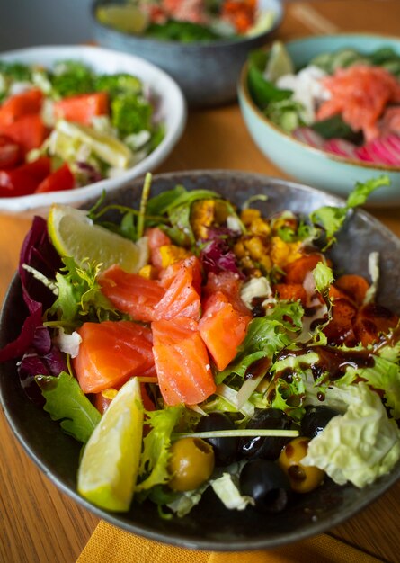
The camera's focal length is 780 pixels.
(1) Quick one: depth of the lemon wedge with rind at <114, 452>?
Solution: Approximately 0.337 metres.
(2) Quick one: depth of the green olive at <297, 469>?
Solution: Approximately 0.348 metres.
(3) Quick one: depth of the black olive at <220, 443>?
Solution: Approximately 0.360 metres.
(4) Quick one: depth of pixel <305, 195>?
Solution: Approximately 0.475 metres.
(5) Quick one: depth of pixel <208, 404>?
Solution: Approximately 0.381 metres.
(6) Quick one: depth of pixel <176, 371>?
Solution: Approximately 0.375 metres.
